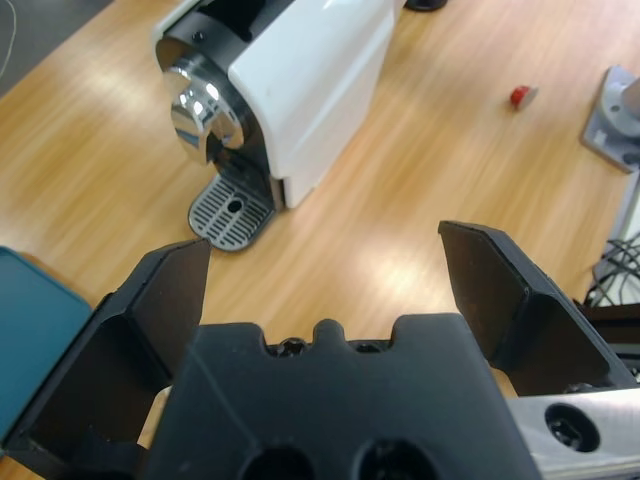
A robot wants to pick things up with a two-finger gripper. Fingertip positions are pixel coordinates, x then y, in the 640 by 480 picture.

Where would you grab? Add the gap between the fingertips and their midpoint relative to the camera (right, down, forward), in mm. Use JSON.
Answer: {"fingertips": [[501, 98], [544, 93]], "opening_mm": 77, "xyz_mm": [295, -245, 441]}

